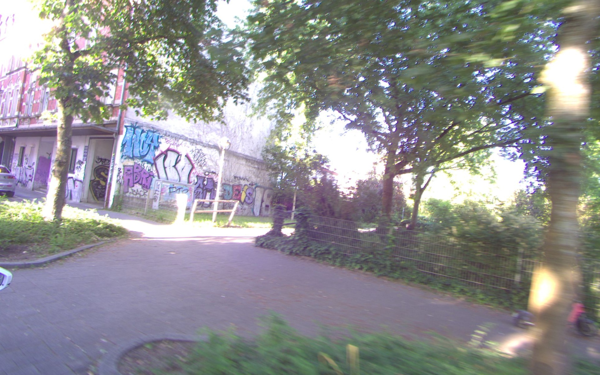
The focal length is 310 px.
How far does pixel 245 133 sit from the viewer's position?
20927mm

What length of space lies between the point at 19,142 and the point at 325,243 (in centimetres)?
2537

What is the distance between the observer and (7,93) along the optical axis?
25.0 m

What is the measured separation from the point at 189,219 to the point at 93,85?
7063 mm

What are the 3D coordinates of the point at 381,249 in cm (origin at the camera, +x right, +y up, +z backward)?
(192, -123, -740)

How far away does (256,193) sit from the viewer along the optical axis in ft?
72.8

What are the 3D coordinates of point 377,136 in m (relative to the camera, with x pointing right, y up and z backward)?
(3.14, 2.35, -12.65)

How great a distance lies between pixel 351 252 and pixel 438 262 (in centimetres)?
222

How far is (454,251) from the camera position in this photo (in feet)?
21.6

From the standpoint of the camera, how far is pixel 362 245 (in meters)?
8.66

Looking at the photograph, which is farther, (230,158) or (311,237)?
(230,158)

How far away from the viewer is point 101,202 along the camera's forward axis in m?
16.8

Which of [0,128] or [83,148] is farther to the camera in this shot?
[0,128]

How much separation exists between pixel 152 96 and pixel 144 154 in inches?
326

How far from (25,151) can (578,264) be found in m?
28.6

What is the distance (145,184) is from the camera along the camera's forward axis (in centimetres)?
1544

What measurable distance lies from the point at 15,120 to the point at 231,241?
24.1 m

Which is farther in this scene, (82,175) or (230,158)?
(230,158)

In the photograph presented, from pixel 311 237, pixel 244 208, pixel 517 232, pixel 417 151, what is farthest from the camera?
pixel 244 208

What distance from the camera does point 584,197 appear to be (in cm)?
220

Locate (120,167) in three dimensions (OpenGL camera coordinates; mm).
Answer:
(-8421, 1293, -14357)

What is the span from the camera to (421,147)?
10.8 meters

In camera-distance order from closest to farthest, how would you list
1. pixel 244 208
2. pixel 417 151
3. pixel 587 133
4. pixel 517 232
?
pixel 587 133 → pixel 517 232 → pixel 417 151 → pixel 244 208
